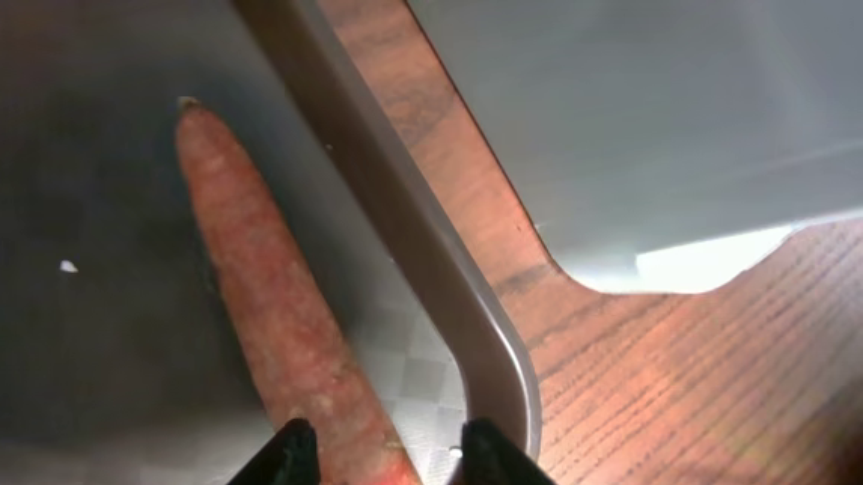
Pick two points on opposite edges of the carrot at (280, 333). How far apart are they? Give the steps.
True size ≈ 2.1 cm
Endpoints: (244, 351), (328, 311)
Apparent size = √((328 − 244)² + (351 − 311)²) = 93 px
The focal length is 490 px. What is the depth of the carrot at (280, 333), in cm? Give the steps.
Depth = focal length × true size ÷ apparent size = 490 × 2.1 ÷ 93 = 11.1 cm
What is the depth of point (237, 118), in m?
0.13
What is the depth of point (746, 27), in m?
0.07
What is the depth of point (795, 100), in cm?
7.0
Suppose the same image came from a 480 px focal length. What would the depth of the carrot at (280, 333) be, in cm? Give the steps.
Depth = focal length × true size ÷ apparent size = 480 × 2.1 ÷ 93 = 10.8 cm
